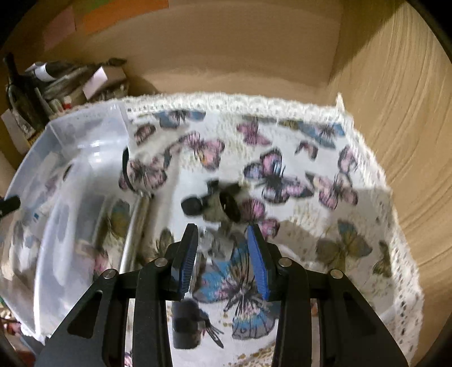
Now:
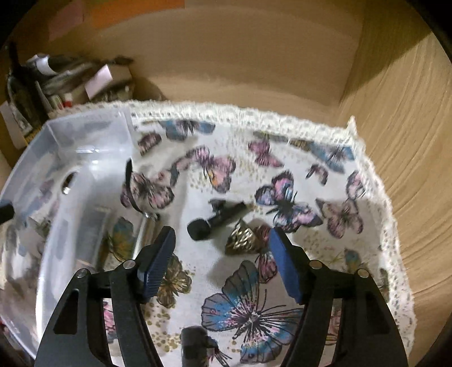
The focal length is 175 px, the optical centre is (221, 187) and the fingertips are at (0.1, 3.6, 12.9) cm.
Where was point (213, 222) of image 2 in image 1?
[206, 200]
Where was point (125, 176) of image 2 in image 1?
[122, 163]
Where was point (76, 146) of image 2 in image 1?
[77, 143]
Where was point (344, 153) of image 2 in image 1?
[334, 130]
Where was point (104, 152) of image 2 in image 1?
[103, 145]
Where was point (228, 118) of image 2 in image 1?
[218, 104]
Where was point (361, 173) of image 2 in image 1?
[353, 148]
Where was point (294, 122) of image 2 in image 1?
[282, 104]
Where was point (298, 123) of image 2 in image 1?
[286, 104]
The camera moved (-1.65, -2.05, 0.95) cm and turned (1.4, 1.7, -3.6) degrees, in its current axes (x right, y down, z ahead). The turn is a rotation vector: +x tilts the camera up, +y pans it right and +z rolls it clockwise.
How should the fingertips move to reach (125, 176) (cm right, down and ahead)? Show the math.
Same point in image 1: (122, 163)
Lens distortion: too large to triangulate
Estimated depth ~ 17.7 cm
Right of the camera ~ -10.9 cm
Down from the camera ~ -1.3 cm
From the fingertips = (right, down, depth) - fingertips = (-10.9, -1.3, 17.7) - (0.1, 3.6, 12.9) = (-11.0, -4.9, 4.8) cm
Between the fingers? no
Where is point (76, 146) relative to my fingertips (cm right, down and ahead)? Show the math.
Same point in image 1: (77, 143)
Lens distortion: too large to triangulate
Estimated depth ~ 19.1 cm
Right of the camera ~ -22.0 cm
Down from the camera ~ -6.2 cm
From the fingertips = (right, down, depth) - fingertips = (-22.0, -6.2, 19.1) - (0.1, 3.6, 12.9) = (-22.1, -9.8, 6.2) cm
Between the fingers? no
